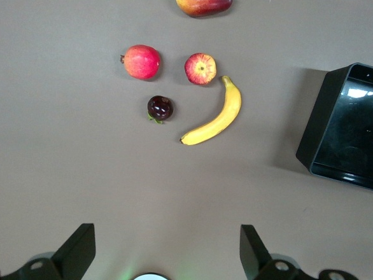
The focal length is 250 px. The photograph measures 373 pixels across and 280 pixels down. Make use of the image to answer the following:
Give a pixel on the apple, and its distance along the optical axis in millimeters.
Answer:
(200, 68), 534 millimeters

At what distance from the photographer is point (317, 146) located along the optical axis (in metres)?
0.531

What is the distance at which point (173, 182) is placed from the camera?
2.161 ft

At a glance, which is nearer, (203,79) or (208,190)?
(203,79)

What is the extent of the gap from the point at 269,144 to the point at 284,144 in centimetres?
3.9

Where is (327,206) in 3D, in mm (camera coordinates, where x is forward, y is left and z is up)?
(660, -380, -177)

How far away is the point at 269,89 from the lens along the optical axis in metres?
0.602

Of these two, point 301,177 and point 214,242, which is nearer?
point 301,177

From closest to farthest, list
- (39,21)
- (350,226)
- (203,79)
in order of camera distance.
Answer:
(203,79)
(39,21)
(350,226)

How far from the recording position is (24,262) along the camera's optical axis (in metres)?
0.727

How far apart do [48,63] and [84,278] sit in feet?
2.049

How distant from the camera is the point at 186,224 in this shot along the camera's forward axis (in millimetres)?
684

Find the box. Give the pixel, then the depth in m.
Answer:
[314,135], 0.561 m

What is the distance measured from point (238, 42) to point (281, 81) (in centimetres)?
13.9

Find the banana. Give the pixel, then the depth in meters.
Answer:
[226,117], 0.580 meters

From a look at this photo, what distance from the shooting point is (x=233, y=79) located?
0.599 metres

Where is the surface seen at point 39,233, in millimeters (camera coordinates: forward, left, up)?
(705, 431, -273)

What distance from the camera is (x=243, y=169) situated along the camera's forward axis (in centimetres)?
64.5

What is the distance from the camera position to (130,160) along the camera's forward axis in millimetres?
649

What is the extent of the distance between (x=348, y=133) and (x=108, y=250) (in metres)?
0.725
